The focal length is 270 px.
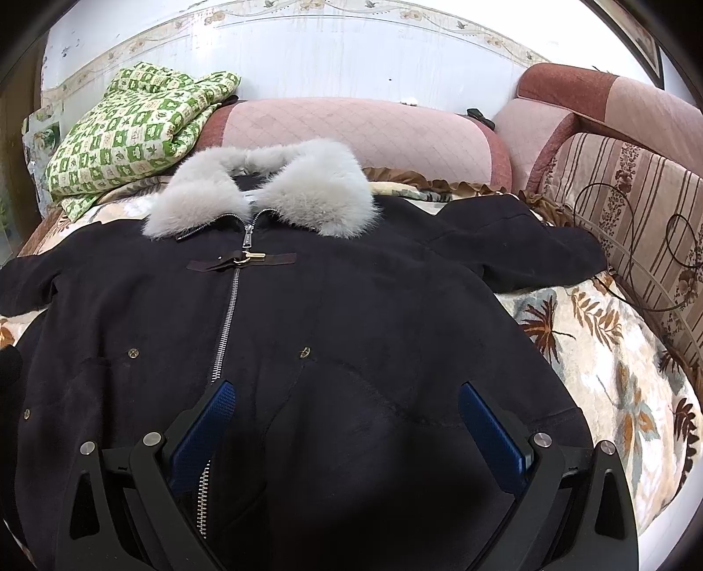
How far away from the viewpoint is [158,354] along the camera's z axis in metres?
0.170

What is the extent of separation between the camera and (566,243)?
31.9cm

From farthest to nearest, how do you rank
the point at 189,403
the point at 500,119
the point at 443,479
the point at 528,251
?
the point at 500,119 → the point at 528,251 → the point at 189,403 → the point at 443,479

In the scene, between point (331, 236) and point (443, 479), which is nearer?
point (443, 479)

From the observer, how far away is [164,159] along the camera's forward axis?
38.2 centimetres

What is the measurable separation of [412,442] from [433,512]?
41 millimetres

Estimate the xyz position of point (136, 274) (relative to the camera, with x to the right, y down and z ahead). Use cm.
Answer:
(-22.2, -3.0, 22.1)

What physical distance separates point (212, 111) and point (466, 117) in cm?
68.7

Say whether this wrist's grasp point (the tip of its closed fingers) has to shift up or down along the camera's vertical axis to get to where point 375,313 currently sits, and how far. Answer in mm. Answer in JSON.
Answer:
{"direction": "up", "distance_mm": 28}

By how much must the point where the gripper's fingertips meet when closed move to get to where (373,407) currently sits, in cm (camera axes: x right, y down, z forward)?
(1.4, 2.1, 1.2)

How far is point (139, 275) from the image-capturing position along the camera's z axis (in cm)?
22.3

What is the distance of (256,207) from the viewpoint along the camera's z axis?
1.112 ft

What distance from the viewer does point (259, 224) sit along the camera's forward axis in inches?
13.18

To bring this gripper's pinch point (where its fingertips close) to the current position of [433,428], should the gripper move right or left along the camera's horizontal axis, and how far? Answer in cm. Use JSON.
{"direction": "right", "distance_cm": 4.6}

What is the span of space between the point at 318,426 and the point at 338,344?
67 millimetres

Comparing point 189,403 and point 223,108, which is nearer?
point 189,403

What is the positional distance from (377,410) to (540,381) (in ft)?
0.384

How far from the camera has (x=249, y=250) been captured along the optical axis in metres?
0.302

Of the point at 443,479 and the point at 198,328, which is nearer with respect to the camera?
the point at 443,479

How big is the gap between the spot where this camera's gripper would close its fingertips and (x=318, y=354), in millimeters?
56

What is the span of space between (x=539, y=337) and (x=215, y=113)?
0.754m

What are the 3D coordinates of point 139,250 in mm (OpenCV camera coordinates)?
(-255, -65, 257)

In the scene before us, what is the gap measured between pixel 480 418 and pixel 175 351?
0.203 m

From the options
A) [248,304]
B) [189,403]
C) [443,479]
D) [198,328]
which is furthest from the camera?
[248,304]

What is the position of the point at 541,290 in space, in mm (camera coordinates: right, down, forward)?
(247, -15, 278)

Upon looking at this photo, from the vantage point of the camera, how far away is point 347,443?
4.89 inches

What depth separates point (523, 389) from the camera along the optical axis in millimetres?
141
